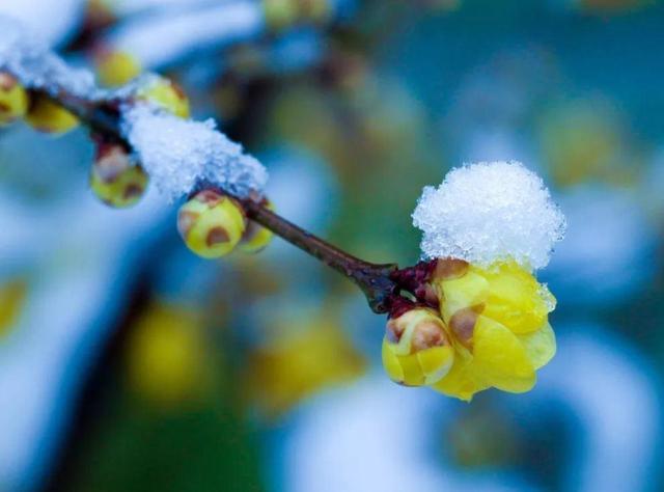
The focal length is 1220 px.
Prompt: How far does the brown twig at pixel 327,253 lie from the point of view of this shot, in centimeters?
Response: From the lens, the brown twig at pixel 327,253 is about 15.2 centimeters away.

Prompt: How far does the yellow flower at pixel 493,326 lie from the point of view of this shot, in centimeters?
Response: From the lens, the yellow flower at pixel 493,326 is about 14.6 centimeters away.

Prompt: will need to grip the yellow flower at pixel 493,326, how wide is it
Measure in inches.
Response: A gripper closing on the yellow flower at pixel 493,326 needs an opening of about 0.6 inches.

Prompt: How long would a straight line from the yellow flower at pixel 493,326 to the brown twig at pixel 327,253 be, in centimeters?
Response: As the crow flies, the yellow flower at pixel 493,326 to the brown twig at pixel 327,253 is 2.2 centimeters.

